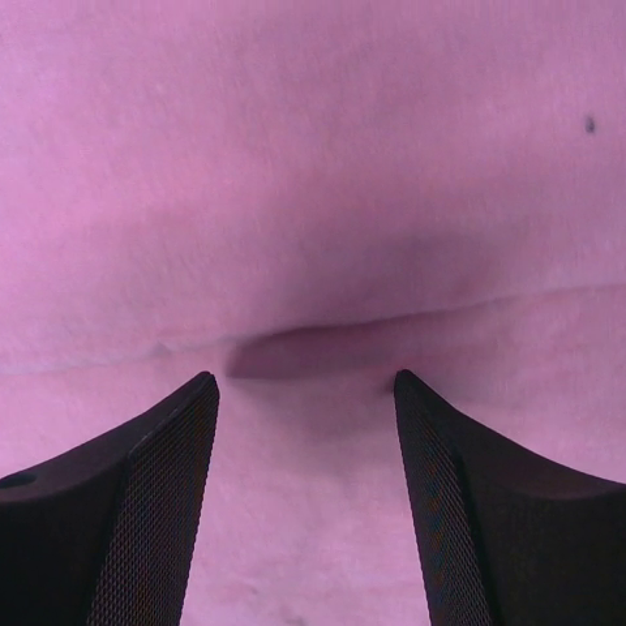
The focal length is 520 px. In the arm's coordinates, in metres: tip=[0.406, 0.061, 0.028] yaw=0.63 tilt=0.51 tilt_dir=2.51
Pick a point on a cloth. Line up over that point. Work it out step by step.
Cloth: pixel (333, 346)
Going straight down, the gripper lands at: (308, 373)
Error right in the image ≈ 0.007 m
Error up in the image ≈ 0.010 m
Image right, in the arm's axes = (cos(yaw), sin(yaw)) = (cos(0.63), sin(0.63)) = (0.808, 0.589)
Image up, in the arm's axes = (-sin(yaw), cos(yaw)) = (-0.589, 0.808)
Move = error right · image right + error up · image up = 0.007 · (0.808, 0.589) + 0.010 · (-0.589, 0.808) = (0.000, 0.012) m
Goal = tip + move = (0.406, 0.061) + (0.000, 0.012) = (0.406, 0.073) m
Length of the move = √(0.000² + 0.012²) = 0.012 m
Lined up before moving (within 0.02 m)? 0.012 < 0.02, so yes
